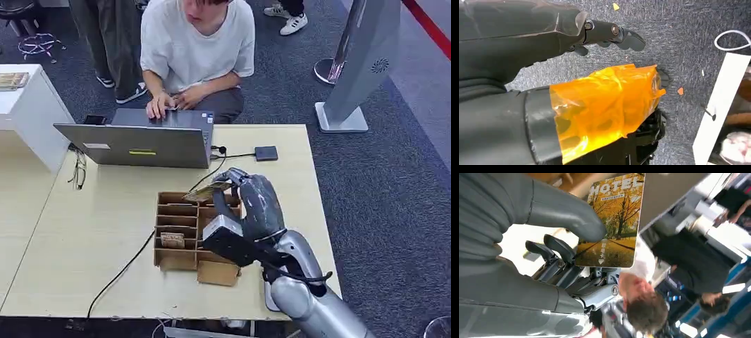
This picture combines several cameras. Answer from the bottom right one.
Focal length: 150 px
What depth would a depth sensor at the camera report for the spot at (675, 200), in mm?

350 mm

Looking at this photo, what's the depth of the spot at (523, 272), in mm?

533 mm

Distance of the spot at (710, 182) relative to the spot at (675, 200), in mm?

289 mm

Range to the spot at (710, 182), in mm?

514 mm

